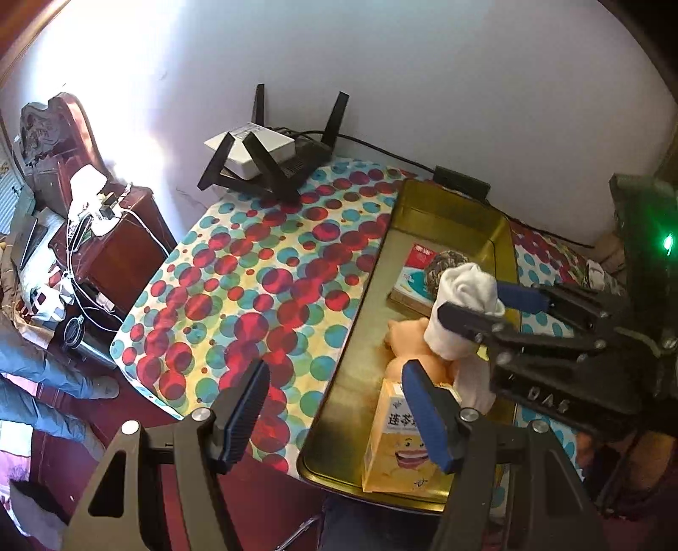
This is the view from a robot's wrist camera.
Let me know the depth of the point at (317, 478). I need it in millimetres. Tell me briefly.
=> Approximately 163 mm.
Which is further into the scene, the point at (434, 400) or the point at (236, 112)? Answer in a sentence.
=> The point at (236, 112) is the farther one.
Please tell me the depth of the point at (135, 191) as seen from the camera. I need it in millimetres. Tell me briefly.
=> Around 663 mm.
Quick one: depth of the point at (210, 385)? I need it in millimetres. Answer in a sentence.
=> The camera is 209 mm from the point at (210, 385).
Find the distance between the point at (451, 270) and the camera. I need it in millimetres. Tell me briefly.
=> About 165 mm from the camera.
